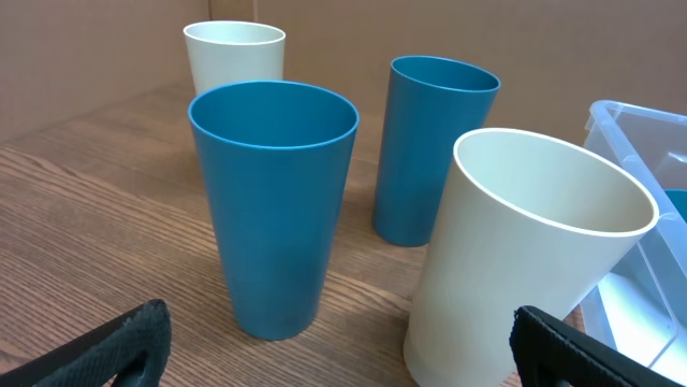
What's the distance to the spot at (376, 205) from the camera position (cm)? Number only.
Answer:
36.0
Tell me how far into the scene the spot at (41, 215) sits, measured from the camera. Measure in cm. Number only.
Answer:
33.3
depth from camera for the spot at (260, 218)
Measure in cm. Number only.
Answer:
17.8
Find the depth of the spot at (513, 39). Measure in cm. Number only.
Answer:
48.7
